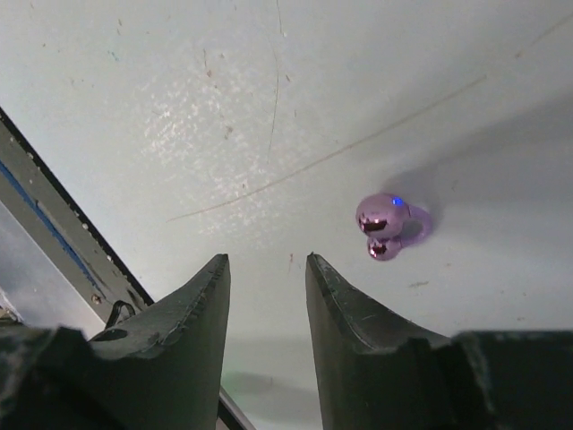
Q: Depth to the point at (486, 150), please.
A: 0.122 metres
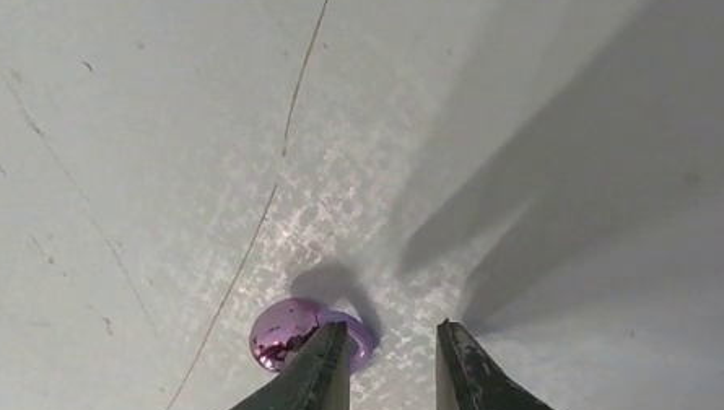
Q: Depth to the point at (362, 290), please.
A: 0.157 metres
